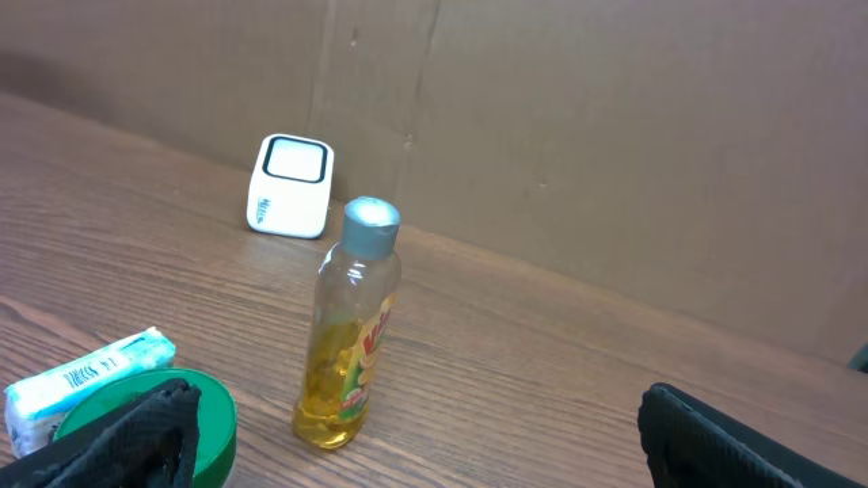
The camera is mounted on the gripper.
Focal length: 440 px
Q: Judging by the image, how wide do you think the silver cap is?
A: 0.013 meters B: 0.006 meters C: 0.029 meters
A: C: 0.029 meters
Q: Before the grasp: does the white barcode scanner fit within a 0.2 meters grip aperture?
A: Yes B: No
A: A: Yes
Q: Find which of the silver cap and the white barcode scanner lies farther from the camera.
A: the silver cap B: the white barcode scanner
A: B: the white barcode scanner
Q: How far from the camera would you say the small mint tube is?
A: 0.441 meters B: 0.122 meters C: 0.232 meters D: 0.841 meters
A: C: 0.232 meters
